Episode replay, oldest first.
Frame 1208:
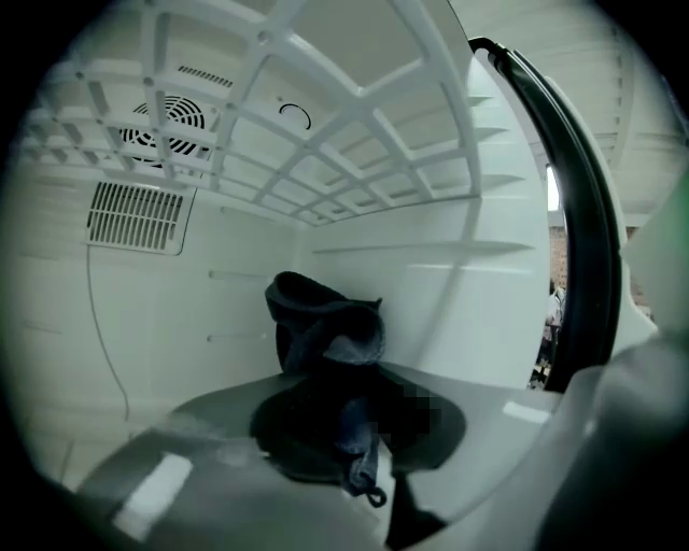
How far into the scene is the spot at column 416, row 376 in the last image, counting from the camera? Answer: 7.8 cm.
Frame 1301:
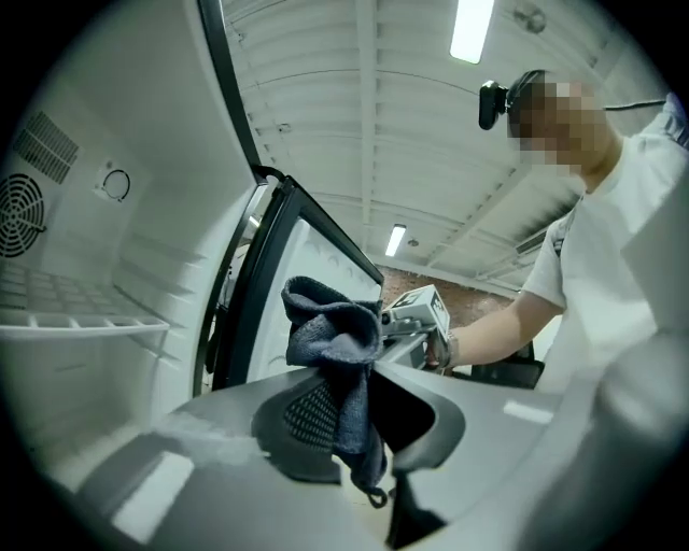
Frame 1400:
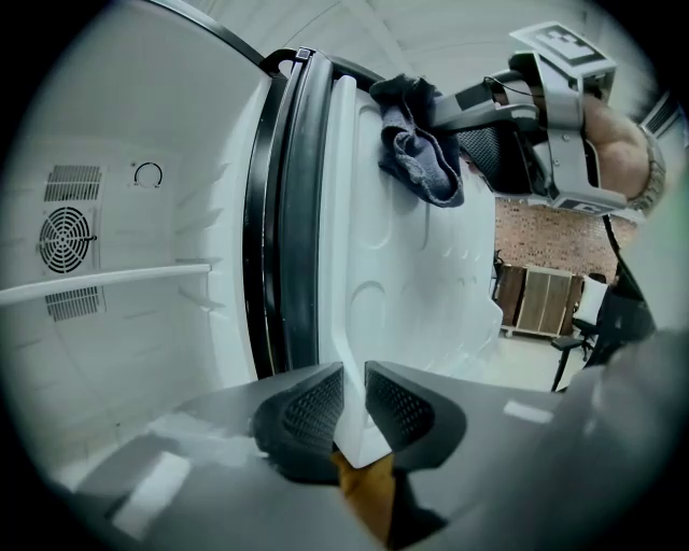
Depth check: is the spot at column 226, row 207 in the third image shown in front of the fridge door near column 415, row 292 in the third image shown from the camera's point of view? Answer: Yes.
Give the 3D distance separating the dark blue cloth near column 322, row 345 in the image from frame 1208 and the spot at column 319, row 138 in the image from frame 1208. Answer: 10.8 cm.
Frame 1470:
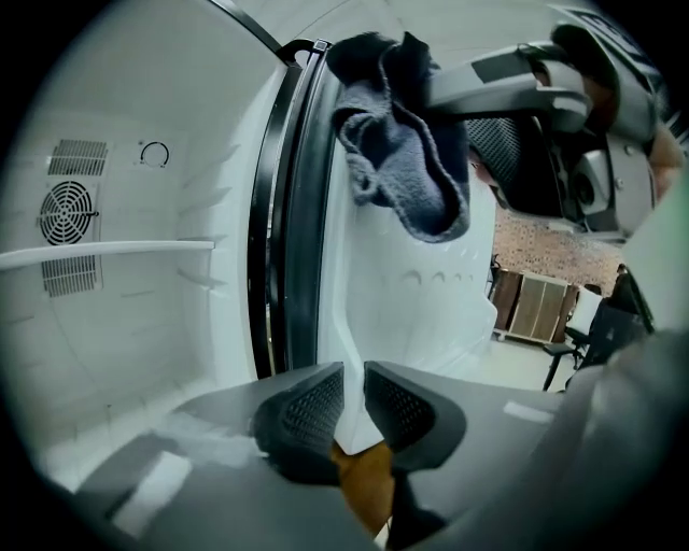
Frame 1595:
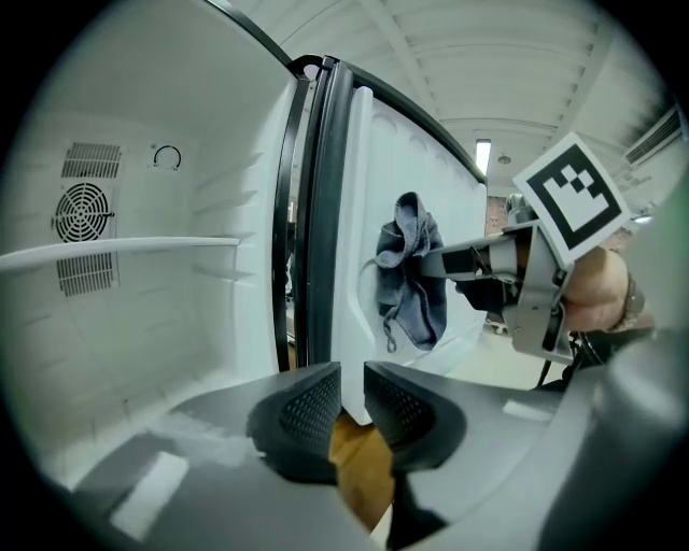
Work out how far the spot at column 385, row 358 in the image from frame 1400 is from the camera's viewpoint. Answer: 17.7 cm.
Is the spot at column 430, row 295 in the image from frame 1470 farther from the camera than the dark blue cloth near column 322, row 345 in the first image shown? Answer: Yes.
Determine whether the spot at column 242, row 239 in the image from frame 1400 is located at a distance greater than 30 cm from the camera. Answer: No.
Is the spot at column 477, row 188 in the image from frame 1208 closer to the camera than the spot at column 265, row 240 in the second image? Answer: Yes.
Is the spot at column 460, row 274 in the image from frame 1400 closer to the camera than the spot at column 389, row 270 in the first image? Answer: No.
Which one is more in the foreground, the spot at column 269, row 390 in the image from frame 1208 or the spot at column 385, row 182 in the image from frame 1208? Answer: The spot at column 269, row 390 in the image from frame 1208.
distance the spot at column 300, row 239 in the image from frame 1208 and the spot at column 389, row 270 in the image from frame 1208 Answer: 11.7 cm.
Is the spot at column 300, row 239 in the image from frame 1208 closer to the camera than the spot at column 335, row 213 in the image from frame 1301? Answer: Yes.
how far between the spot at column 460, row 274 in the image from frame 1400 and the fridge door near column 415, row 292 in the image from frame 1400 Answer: 11.6 cm.
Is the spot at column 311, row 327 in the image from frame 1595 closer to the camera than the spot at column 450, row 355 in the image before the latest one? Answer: Yes.
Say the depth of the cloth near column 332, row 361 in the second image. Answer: 9.0 cm.
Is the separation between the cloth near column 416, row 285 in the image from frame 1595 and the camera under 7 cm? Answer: No.
